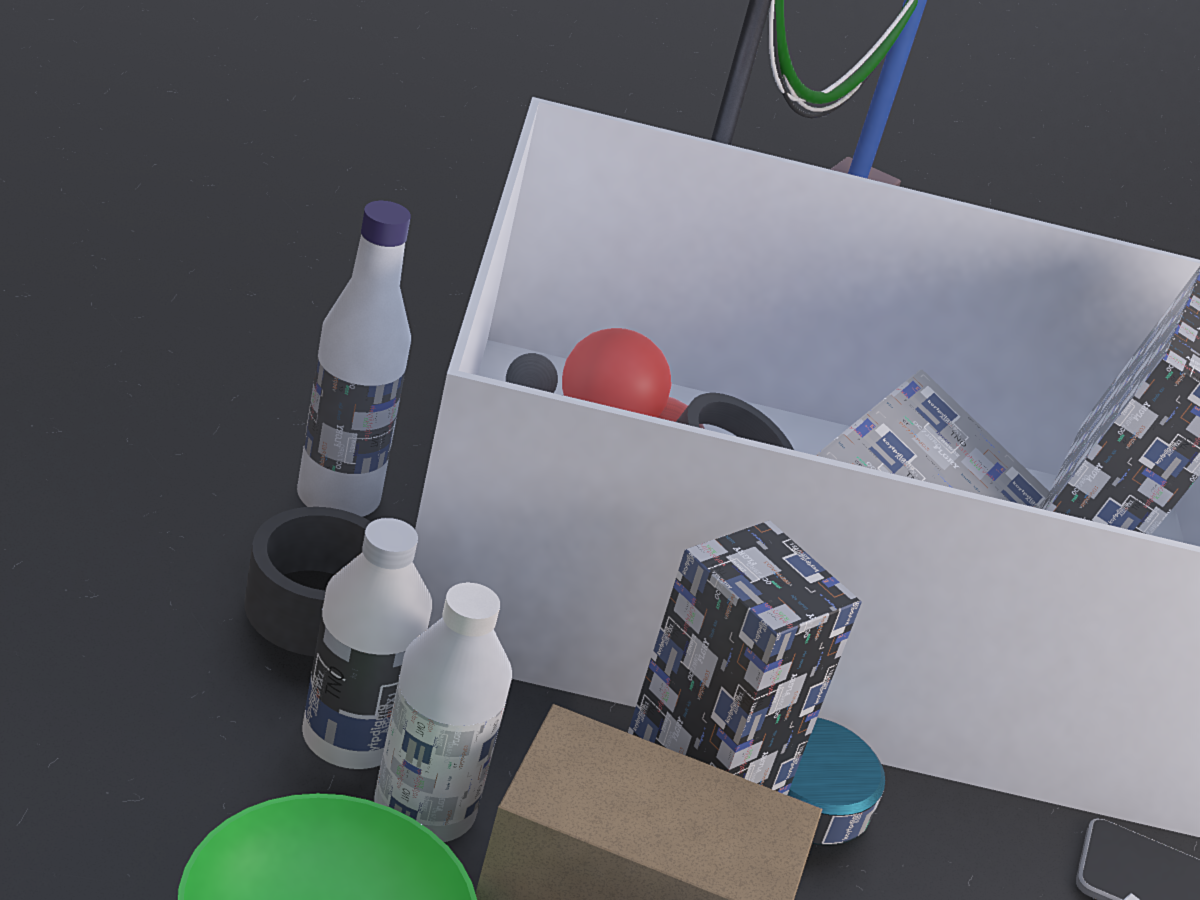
Q: What distance is there between the box at [745, 655] and the bottle at [447, 715]?
A: 0.17 meters
B: 0.04 meters
C: 0.08 meters
A: A: 0.17 meters
Q: Distance of the box at [745, 655] from the lens?
A: 1.05 meters
B: 2.03 meters
A: A: 1.05 meters
Q: What depth would a depth sensor at the camera report for the bottle at [447, 715]?
A: 0.15 meters
B: 0.28 meters
C: 0.54 meters
D: 1.05 meters
A: D: 1.05 meters
Q: Check if the spot at [1175, 167] is closer to camera than the spot at [223, 228].
A: No
B: Yes
A: A: No
Q: Which object, the spot at [28, 805] or the spot at [702, 13], has more distance to the camera?
A: the spot at [702, 13]
B: the spot at [28, 805]
A: A: the spot at [702, 13]
Q: Range to the spot at [1048, 457]?
A: 2.73 meters
B: 0.90 meters
C: 0.52 meters
D: 1.57 meters
A: D: 1.57 meters
